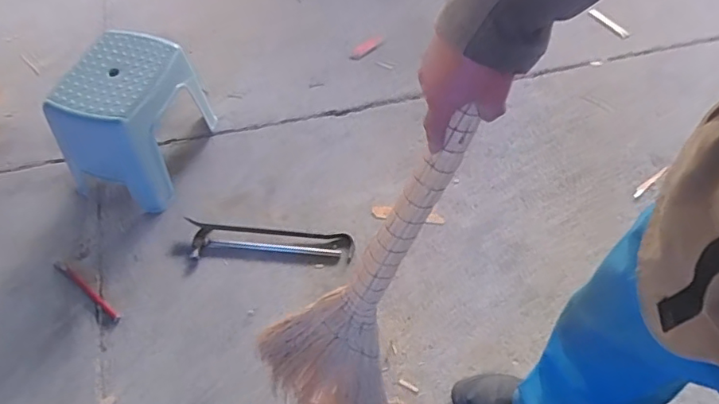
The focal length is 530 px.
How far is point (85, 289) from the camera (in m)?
1.220
